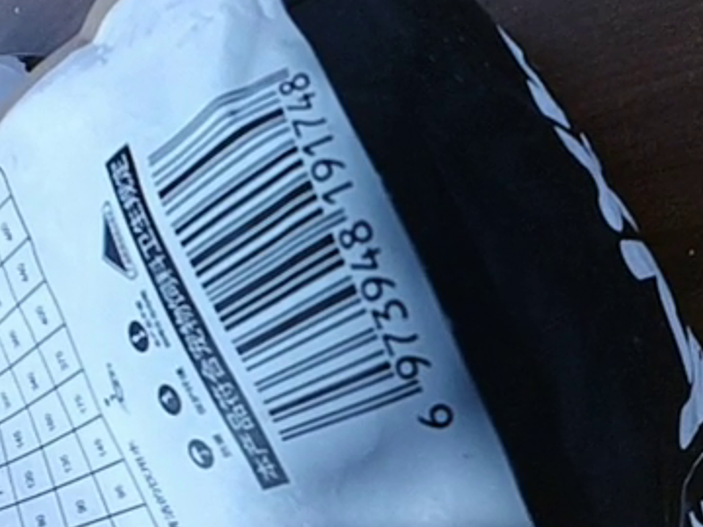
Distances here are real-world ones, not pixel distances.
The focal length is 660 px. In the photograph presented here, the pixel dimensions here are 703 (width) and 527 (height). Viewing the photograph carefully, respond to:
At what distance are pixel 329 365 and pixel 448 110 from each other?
0.04 metres

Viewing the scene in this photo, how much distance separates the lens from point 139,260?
10.9cm

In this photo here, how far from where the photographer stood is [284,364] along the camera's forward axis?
9.6cm

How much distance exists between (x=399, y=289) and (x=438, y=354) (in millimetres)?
10

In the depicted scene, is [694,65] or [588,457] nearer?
[588,457]

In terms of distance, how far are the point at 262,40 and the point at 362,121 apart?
2.1 centimetres

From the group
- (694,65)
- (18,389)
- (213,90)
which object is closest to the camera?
(213,90)

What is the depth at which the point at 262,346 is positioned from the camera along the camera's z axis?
9.8cm

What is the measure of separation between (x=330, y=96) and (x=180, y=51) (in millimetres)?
29

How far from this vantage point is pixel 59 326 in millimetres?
126

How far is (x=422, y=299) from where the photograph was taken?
8.7 centimetres

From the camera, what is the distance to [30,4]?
0.40 metres

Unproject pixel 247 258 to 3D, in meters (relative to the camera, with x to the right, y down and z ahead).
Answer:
(-0.015, -0.001, 0.097)

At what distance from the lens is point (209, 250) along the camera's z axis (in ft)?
0.33

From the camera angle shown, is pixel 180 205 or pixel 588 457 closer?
pixel 588 457

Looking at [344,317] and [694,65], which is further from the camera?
[694,65]

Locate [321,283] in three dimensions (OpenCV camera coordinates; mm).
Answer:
(-4, 3, 92)

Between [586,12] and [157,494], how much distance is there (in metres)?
0.17

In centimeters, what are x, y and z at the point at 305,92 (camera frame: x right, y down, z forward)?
(-0.7, -2.4, 9.3)

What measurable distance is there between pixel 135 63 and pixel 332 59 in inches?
1.50

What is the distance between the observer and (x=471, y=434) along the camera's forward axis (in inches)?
3.37

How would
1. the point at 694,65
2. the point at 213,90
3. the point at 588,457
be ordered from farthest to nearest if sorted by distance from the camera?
the point at 694,65
the point at 213,90
the point at 588,457

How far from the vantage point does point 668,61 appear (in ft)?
0.53
